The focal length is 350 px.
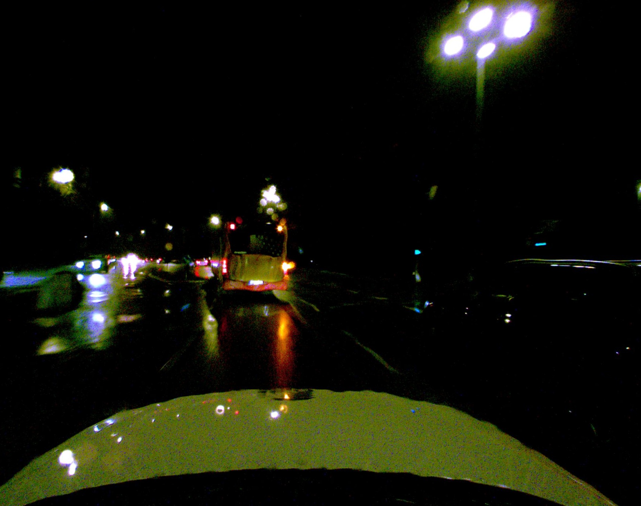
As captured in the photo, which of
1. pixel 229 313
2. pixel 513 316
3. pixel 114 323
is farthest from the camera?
pixel 229 313

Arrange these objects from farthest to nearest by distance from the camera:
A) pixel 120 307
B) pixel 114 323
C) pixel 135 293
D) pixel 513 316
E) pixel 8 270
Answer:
pixel 8 270 > pixel 135 293 > pixel 120 307 > pixel 114 323 > pixel 513 316

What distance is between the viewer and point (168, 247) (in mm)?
20696

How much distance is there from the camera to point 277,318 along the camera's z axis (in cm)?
1307

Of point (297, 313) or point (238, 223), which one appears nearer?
point (297, 313)

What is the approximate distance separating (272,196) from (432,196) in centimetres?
2116

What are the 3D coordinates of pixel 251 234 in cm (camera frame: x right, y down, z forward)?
(-263, -69, 1285)

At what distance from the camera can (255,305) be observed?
12.7 metres

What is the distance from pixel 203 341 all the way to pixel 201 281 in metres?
15.5

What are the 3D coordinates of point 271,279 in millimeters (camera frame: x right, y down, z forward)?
(-1893, 981, 13025)

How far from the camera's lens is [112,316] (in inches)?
324

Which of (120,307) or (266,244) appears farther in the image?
(266,244)

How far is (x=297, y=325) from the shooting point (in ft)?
26.6

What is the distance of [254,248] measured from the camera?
12852 millimetres

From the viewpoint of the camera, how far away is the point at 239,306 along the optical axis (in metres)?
12.6

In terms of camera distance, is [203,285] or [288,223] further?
[203,285]

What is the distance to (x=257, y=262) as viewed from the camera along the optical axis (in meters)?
12.9

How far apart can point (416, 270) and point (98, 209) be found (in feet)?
112

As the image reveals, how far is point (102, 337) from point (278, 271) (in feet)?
24.8

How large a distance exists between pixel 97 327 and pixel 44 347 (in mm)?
1619

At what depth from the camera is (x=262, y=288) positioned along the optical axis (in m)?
13.0

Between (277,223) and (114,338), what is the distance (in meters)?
7.99

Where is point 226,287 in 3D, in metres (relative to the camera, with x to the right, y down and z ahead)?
(-3.52, 1.26, 12.56)
